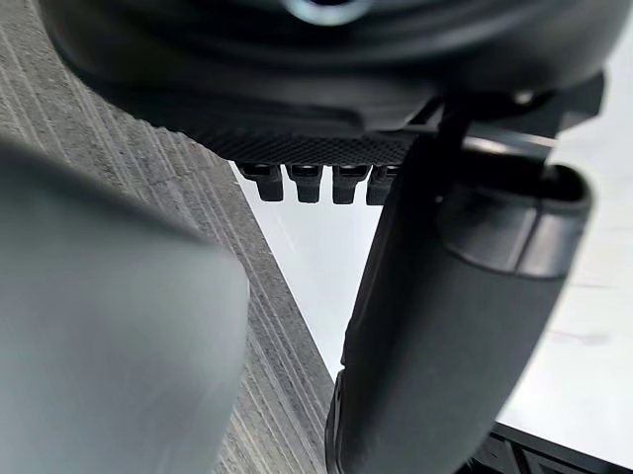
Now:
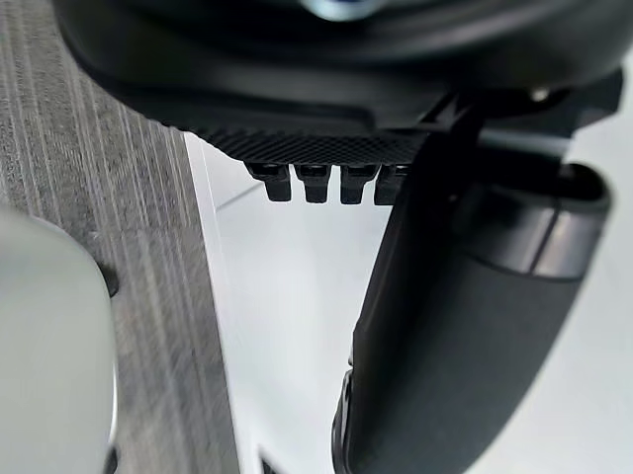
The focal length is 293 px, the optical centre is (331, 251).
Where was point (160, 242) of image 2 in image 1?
[193, 190]
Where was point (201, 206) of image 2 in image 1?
hidden
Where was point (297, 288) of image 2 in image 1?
hidden
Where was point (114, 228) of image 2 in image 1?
[141, 183]
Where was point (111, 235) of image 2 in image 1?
[139, 190]
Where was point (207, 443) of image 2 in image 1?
[301, 386]
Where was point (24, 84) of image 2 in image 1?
[0, 46]
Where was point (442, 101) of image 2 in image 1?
on the gripper
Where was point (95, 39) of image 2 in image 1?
on the gripper
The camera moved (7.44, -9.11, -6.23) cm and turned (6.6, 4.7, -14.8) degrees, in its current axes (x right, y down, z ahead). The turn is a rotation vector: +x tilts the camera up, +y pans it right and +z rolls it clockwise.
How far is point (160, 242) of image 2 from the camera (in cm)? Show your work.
Match in image 1: (193, 190)
Lens distortion: small
With the camera's turn undone = (193, 190) rotated by (-6.6, -4.7, 14.8) degrees = (183, 186)
Shift in y = 186 - 242 = -56 px
Pixels from centre = 186 - 251 = -65 px
Depth = (focal length × move down - pixels from centre × move ahead) / shift = (293 × (-9.11) - (-65) × (-6.23)) / (-56) = (-2669.23 - 404.95) / (-56) = -3074.18 / (-56) = 54.9 cm
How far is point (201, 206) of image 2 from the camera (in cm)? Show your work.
Match in image 1: hidden, so can't triangulate
Estimated depth ≈ 58.0 cm
